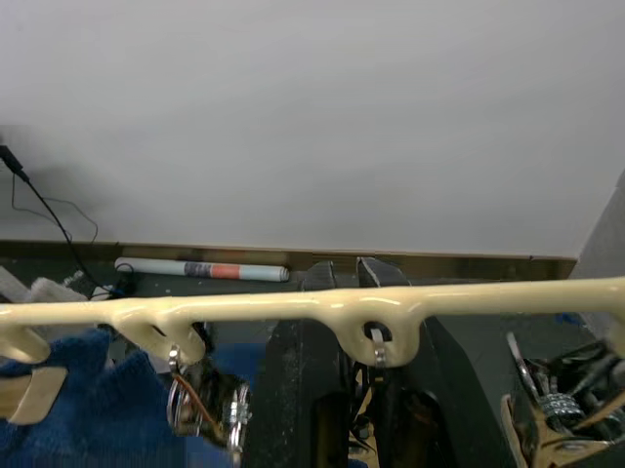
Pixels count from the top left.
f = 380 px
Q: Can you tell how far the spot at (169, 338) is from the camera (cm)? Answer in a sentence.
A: Seen from the camera, the spot at (169, 338) lies at a depth of 6.9 cm.
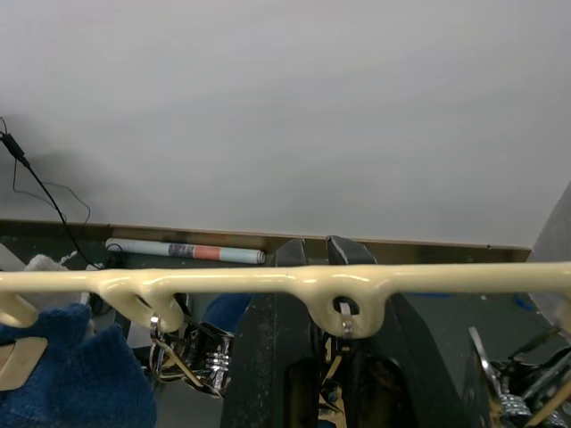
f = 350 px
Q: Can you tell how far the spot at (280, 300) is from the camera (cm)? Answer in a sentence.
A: Seen from the camera, the spot at (280, 300) lies at a depth of 7.0 cm.
